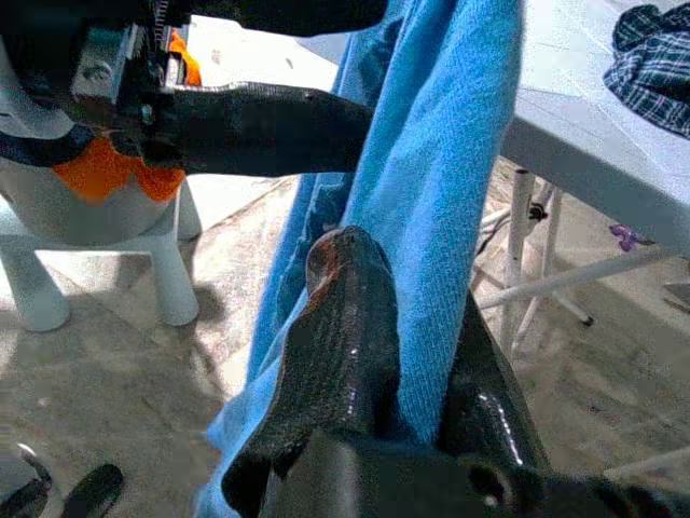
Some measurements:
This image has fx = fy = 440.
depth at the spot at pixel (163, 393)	33.7 inches
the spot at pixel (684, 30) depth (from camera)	18.5 inches
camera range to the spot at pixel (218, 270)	41.5 inches
